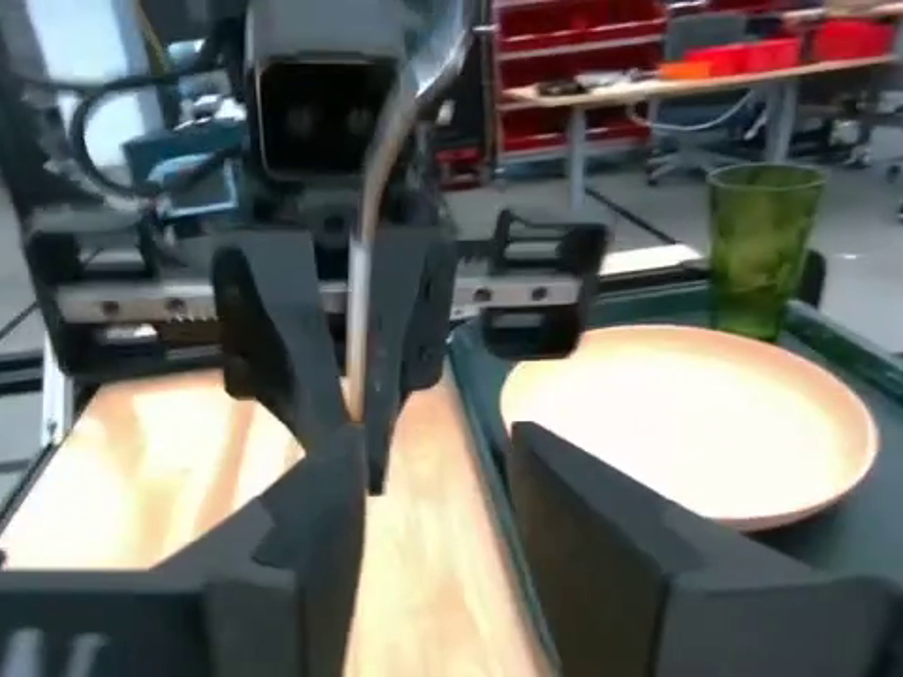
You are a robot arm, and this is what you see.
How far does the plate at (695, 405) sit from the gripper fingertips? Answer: about 435mm
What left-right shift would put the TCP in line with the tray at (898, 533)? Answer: right by 292mm
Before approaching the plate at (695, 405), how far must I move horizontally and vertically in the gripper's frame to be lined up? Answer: right by 236mm; down by 158mm
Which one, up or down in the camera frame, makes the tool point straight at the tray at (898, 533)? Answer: down
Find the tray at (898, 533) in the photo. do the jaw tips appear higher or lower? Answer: higher
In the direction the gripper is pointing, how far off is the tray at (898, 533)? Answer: about 193mm
